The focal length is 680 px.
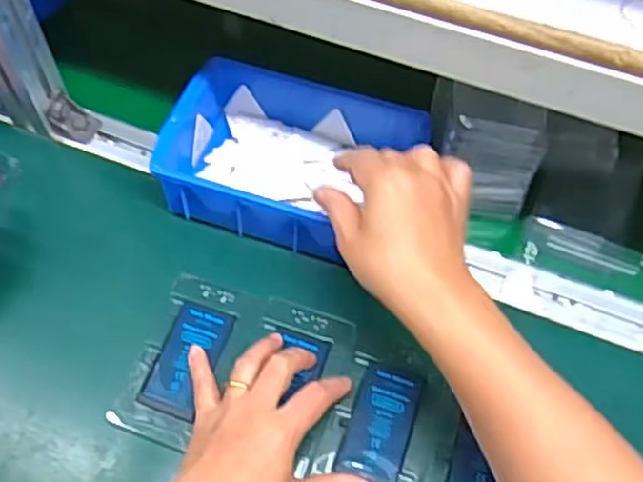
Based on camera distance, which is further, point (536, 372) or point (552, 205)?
point (552, 205)

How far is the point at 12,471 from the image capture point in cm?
47.0

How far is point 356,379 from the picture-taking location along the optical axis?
1.663 ft

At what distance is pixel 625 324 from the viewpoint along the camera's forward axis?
0.545m

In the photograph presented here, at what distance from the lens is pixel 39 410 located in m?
0.492

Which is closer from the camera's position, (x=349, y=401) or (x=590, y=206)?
(x=349, y=401)

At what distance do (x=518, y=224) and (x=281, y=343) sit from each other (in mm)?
228

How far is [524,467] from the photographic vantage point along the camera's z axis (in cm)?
37.9

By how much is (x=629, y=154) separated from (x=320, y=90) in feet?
0.899

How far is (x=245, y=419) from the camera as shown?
0.442 meters

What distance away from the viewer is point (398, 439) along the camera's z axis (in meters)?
0.486

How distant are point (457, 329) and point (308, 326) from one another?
6.16 inches

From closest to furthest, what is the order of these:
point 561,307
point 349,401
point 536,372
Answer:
point 536,372, point 349,401, point 561,307

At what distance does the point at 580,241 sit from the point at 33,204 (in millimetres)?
468

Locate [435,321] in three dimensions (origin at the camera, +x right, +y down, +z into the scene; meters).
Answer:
(0.066, 0.047, 0.400)

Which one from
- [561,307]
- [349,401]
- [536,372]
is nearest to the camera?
[536,372]

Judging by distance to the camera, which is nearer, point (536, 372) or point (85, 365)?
point (536, 372)

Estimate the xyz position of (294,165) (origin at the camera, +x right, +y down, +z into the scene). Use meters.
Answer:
(-0.022, -0.063, 0.567)

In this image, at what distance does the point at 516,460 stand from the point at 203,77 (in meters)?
0.387

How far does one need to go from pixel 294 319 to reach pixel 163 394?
0.113m

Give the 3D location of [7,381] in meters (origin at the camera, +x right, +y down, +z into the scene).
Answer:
(-0.236, 0.106, 0.502)

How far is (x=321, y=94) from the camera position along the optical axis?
0.605 m

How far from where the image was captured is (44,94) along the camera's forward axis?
0.581m
